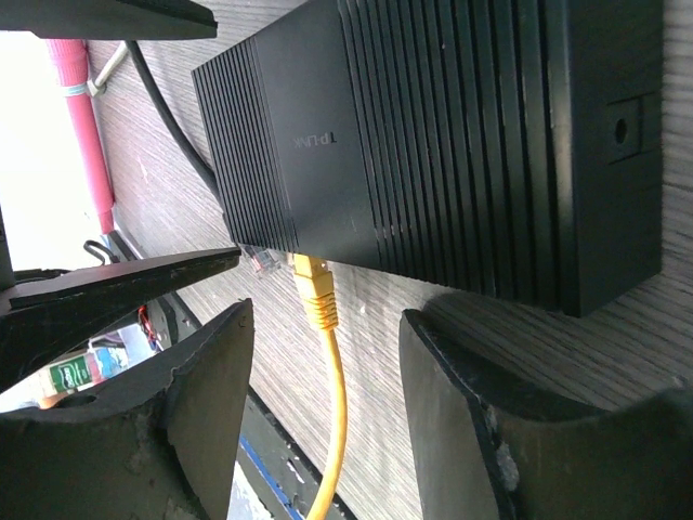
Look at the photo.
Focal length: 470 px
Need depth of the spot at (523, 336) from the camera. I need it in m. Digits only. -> 0.119
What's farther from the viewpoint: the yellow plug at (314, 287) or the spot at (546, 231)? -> yellow plug at (314, 287)
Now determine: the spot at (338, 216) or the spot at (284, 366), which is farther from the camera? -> spot at (284, 366)
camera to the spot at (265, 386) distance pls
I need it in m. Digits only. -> 0.287
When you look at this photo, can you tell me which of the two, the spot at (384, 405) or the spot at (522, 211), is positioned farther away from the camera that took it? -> spot at (384, 405)
